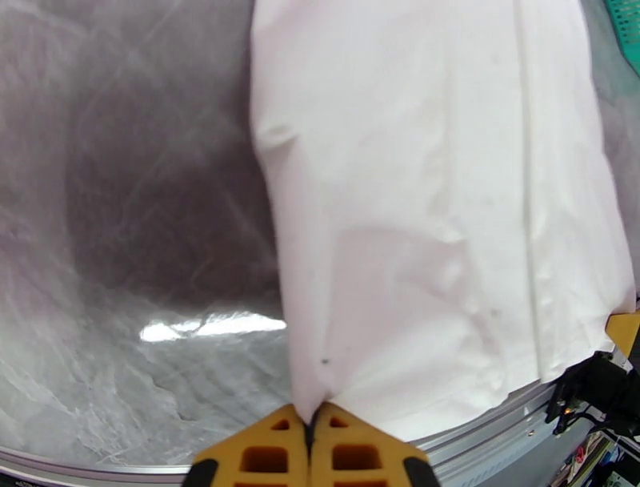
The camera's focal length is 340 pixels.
**Who's closer to the camera, the spot at pixel x=418, y=360 or the spot at pixel x=137, y=109?**
Looks like the spot at pixel x=137, y=109.

**Who's closer to the camera, the spot at pixel x=186, y=194 or the spot at pixel x=485, y=92?**
Looks like the spot at pixel x=186, y=194.

**Who's closer to the camera, the spot at pixel x=238, y=328 or the spot at pixel x=572, y=138?**
Looks like the spot at pixel x=238, y=328.

**What's the distance from my viewpoint to the spot at pixel x=408, y=179?**
Somewhere near 0.156 metres.

**Could you tell me how far apart the spot at pixel x=572, y=138 and the spot at pixel x=238, y=328 really are?**
About 0.274 metres.

**Calculate the distance from the spot at pixel x=137, y=109 to the spot at pixel x=485, y=92.**
Just about 0.182 metres.

